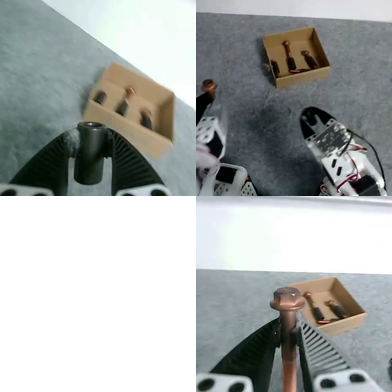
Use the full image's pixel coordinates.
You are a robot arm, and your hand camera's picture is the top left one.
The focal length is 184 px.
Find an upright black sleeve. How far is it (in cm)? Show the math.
Pixel: (89, 161)
Endpoints: (88, 184), (93, 122)
Size in the image = √((93 − 88)² + (184 − 122)²) = 62 px
Actual size ≈ 3.8 cm
Distance from the camera = focal length × actual size ÷ size in the image = 184 × 3.8 ÷ 62 = 11.3 cm
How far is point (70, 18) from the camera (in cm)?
61.0
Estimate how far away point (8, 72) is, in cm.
35.4
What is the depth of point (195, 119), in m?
0.458
